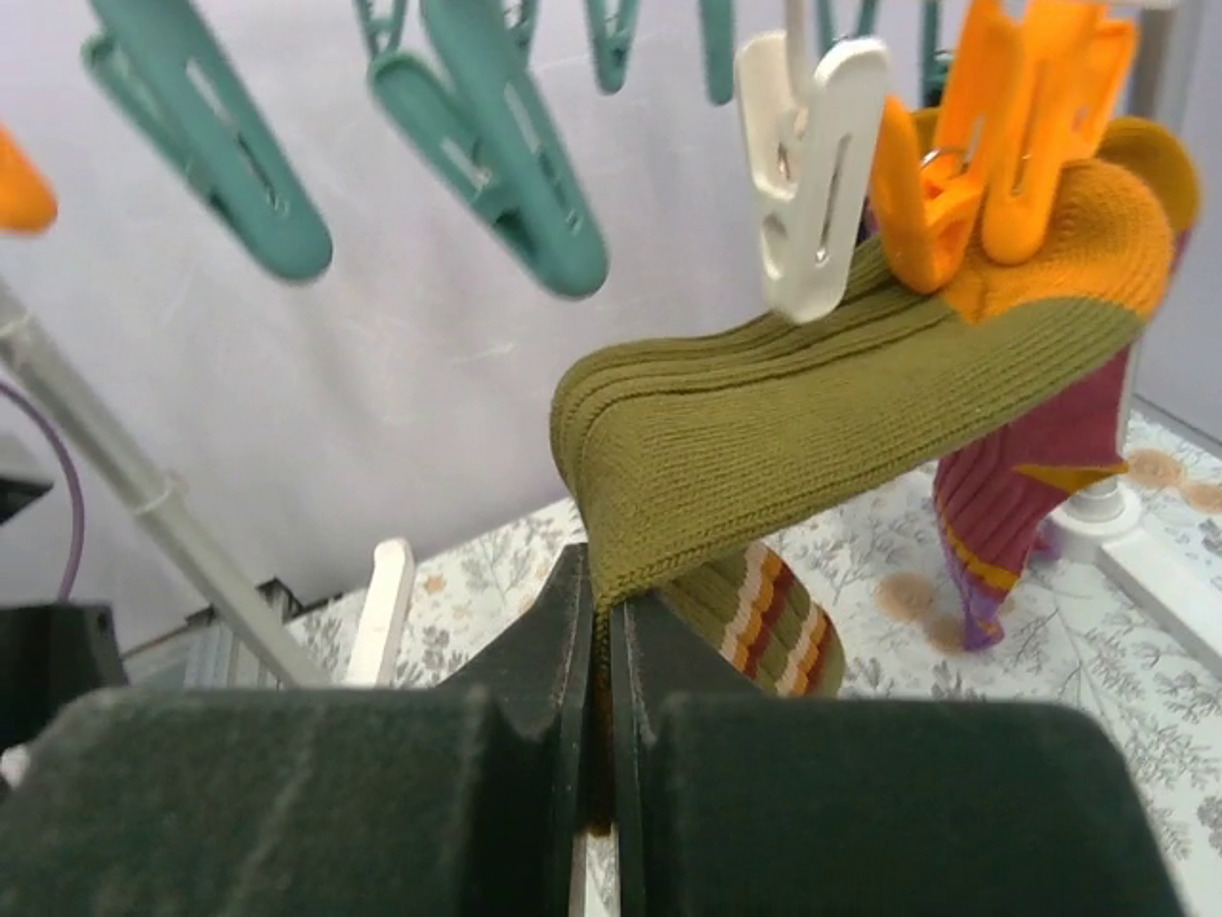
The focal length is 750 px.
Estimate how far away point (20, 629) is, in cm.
26.4
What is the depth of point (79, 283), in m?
0.518
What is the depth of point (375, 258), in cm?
56.2
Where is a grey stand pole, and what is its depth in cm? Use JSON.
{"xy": [31, 354], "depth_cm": 31.7}
